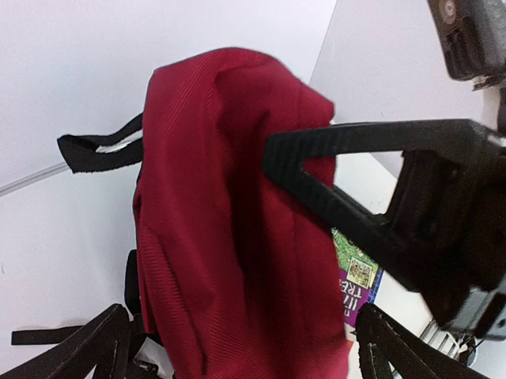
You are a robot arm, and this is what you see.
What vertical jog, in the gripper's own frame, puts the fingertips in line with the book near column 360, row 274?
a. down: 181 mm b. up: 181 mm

a. down: 181 mm

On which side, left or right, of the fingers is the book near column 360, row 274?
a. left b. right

b. right

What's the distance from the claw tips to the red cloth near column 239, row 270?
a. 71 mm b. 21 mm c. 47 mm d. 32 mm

b. 21 mm

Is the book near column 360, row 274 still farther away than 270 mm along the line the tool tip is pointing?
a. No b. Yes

a. No

